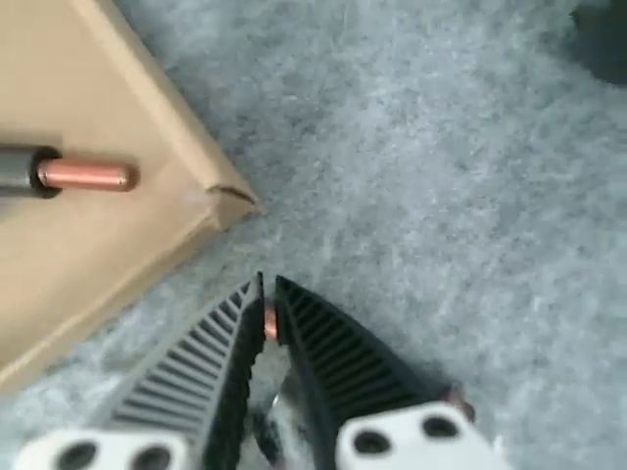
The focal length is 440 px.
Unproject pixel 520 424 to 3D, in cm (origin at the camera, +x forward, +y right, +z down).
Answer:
(12.9, 6.0, 5.5)

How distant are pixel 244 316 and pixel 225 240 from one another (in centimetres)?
4.2

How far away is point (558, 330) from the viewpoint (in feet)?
0.420

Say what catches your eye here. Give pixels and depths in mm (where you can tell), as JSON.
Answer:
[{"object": "copper bolt", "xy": [269, 324]}, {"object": "cardboard box", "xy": [148, 98], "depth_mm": 109}]

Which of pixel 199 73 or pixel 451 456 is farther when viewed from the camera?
pixel 199 73

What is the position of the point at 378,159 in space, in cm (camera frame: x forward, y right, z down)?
(13.6, 2.0, -2.4)

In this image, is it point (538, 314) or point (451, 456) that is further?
point (538, 314)

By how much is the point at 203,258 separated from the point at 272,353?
38 mm

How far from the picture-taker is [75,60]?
148mm

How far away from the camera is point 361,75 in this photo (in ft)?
0.447

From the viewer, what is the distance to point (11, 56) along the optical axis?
0.499 ft

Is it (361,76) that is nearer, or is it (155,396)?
(155,396)

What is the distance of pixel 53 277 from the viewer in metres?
0.149

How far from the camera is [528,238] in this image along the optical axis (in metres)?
0.129

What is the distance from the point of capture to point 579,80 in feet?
0.417

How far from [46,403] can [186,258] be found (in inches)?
2.80

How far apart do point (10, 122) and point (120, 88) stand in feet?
0.136

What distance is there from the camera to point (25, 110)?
15.1 cm
